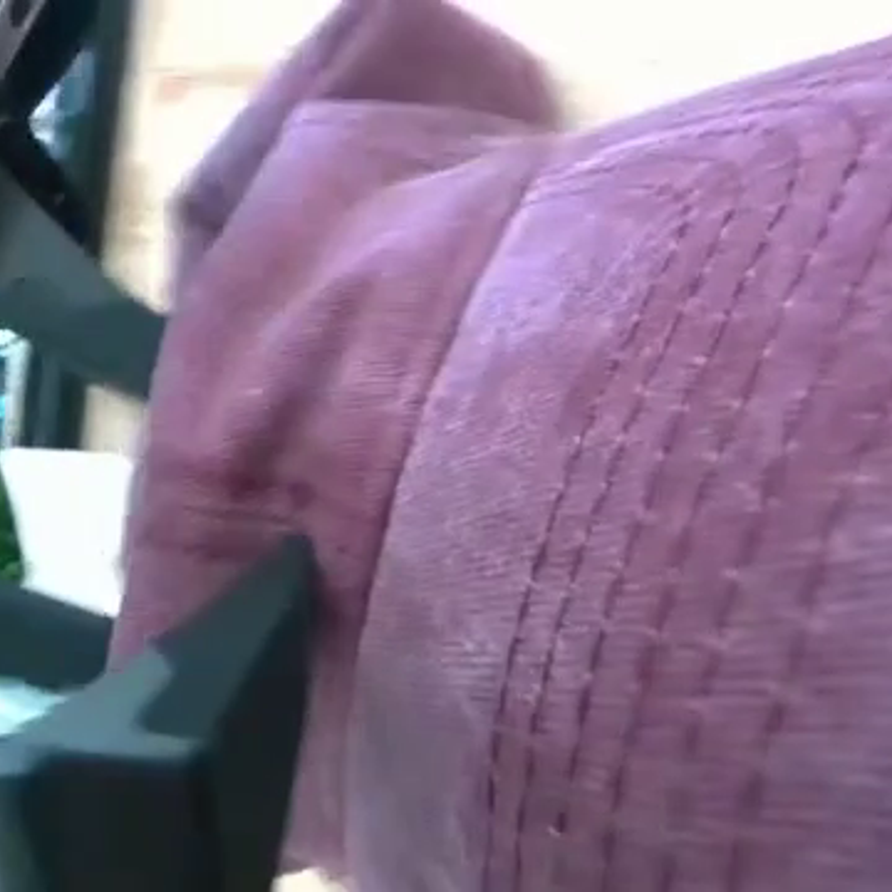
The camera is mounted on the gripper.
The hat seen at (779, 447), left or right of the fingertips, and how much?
Right by 2.3 cm.
